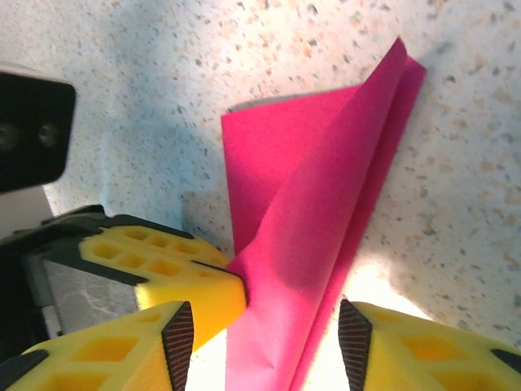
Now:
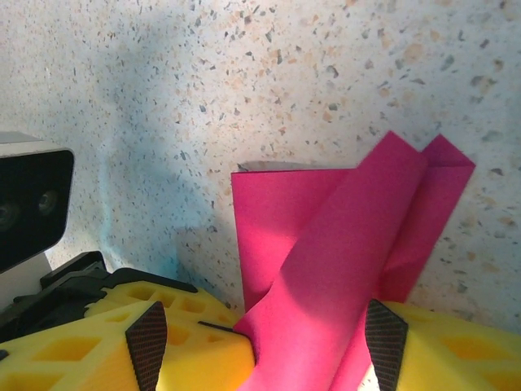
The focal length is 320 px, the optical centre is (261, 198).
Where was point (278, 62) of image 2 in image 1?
[266, 8]
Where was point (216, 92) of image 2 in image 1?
[211, 44]
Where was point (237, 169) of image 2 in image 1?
[228, 113]
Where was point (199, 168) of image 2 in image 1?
[194, 119]
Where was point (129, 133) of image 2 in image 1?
[130, 96]
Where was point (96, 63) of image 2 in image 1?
[100, 33]
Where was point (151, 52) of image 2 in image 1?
[151, 15]
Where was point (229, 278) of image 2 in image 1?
[219, 222]
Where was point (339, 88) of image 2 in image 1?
[318, 24]
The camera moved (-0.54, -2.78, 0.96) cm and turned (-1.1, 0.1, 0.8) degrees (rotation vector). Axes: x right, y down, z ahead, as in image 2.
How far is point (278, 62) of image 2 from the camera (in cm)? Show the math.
In image 1: (266, 8)
Lens distortion: small
Without the rotation = (266, 8) rotated by (1.1, -0.1, -0.8) degrees = (263, 0)
Shift in y = 0 - 62 = -62 px
Pixels from centre = 0 - 198 = -198 px
Depth = (focal length * move down - pixels from centre * move ahead) / shift = (320 * (-2.78) - (-198) * 0.96) / (-62) = (-889.6 - (-190.08)) / (-62) = -699.52 / (-62) = 11.3 cm
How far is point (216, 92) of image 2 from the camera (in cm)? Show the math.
In image 1: (211, 44)
Lens distortion: small
Without the rotation = (211, 44) rotated by (1.1, -0.1, -0.8) degrees = (208, 37)
Shift in y = 37 - 92 = -55 px
Pixels from centre = 37 - 198 = -161 px
Depth = (focal length * move down - pixels from centre * move ahead) / shift = (320 * (-2.78) - (-161) * 0.96) / (-55) = (-889.6 - (-154.56)) / (-55) = -735.04 / (-55) = 13.4 cm
